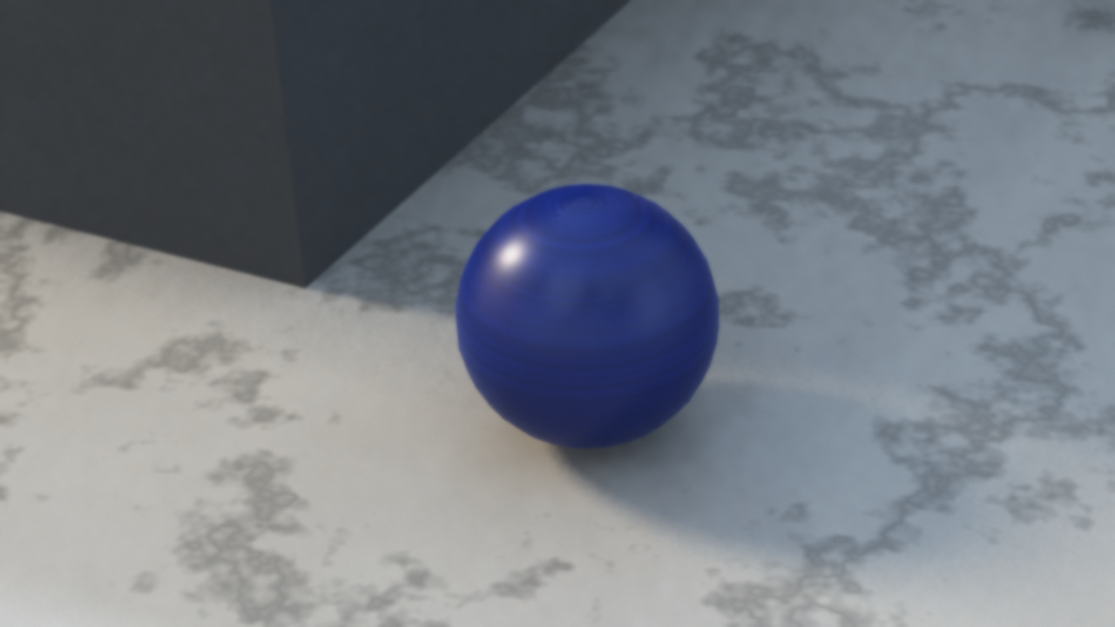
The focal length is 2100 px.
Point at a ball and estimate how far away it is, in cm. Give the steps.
Position in the image: (587, 316)
Edge pixels: (494, 409), (681, 222)
Size in the image = √((681 - 494)² + (409 - 222)²) = 264 px
True size ≈ 4.2 cm
Depth = focal length · true size / size in the image = 2100 · 4.2 / 264 = 33.4 cm
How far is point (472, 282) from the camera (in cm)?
33.0
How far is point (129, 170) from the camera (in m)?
0.398
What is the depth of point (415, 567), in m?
0.322
